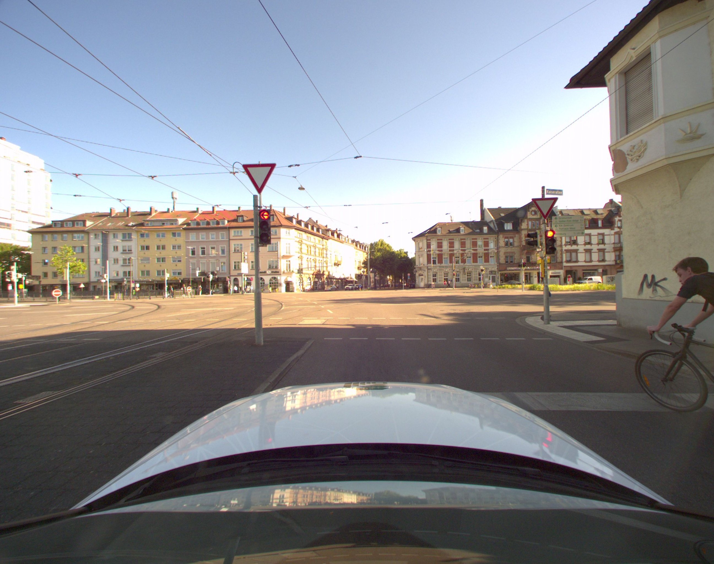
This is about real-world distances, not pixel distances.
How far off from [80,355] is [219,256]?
193 feet

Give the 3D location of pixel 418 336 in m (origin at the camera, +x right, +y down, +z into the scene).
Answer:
(1.53, 1.51, 7.30)

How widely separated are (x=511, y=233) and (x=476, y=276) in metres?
11.8

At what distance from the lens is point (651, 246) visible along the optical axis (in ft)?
22.3

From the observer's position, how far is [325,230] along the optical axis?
7750 centimetres

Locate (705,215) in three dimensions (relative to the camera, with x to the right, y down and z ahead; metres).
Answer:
(7.31, -1.37, 5.69)

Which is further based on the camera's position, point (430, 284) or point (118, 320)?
point (430, 284)

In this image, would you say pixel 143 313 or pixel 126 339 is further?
pixel 143 313

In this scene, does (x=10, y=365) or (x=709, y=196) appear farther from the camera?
(x=709, y=196)

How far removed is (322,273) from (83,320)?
200ft

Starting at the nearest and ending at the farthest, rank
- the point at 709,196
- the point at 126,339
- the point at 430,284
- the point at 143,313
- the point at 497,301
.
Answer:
the point at 709,196 → the point at 126,339 → the point at 143,313 → the point at 497,301 → the point at 430,284

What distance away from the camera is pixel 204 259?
191 feet

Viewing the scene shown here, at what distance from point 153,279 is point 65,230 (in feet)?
72.7

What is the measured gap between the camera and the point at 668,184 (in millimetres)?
6265

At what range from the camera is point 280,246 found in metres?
58.0

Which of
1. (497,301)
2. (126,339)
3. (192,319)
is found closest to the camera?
(126,339)

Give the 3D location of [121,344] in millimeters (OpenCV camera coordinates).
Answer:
(-5810, 1541, 6456)

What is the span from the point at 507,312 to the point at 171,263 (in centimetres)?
6706

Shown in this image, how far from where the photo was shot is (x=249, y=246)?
2289 inches

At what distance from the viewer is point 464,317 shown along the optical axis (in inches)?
421

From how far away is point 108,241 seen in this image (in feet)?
192

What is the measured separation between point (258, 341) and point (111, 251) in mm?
74593

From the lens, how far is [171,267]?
58.5m
